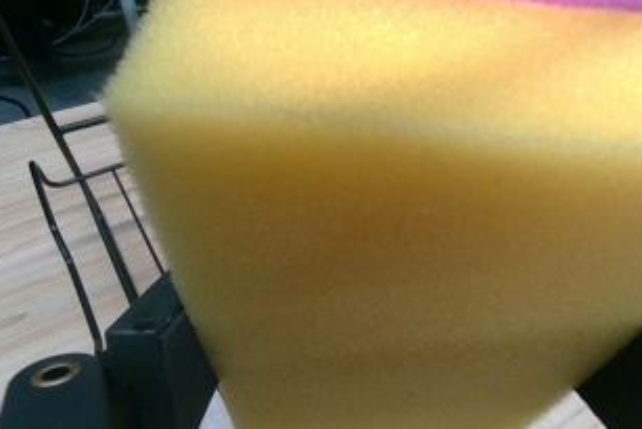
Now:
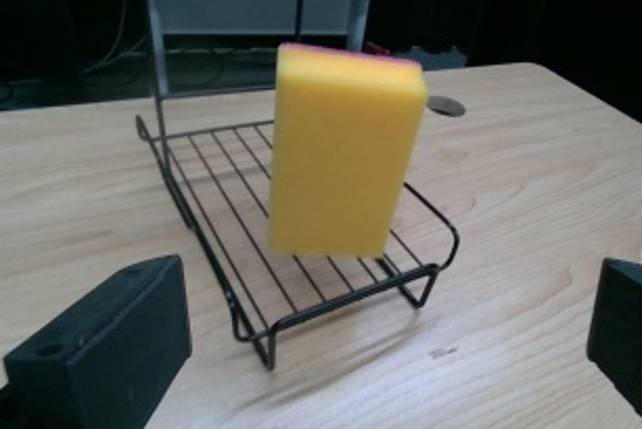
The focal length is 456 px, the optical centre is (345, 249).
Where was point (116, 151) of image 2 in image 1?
[35, 191]
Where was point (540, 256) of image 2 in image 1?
hidden
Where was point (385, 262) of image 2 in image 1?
hidden
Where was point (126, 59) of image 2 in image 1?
[101, 21]
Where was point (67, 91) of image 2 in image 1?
[44, 65]
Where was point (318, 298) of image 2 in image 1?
hidden
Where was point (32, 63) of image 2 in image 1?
out of view
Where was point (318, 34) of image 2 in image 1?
out of view
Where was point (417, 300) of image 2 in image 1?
hidden
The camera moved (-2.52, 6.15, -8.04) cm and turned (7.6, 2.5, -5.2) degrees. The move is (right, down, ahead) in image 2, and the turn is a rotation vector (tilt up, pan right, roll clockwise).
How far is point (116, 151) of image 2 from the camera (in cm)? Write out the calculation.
In image 1: (35, 191)
Lens distortion: small
Without the rotation = (35, 191) rotated by (-7.6, -2.5, 5.2) degrees = (13, 222)
Parallax in x = 13 - 116 = -103 px
Pixels from centre = 13 - 345 = -332 px
Depth = (focal length × move right - pixels from centre × move ahead) / parallax = (456 × (-2.52) - (-332) × (-8.04)) / (-103) = (-1149.12 - 2669.28) / (-103) = -3818.4 / (-103) = 37.1 cm
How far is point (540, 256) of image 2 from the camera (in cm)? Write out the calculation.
In image 1: hidden, so can't triangulate
Depth by eye ≈ 35.9 cm
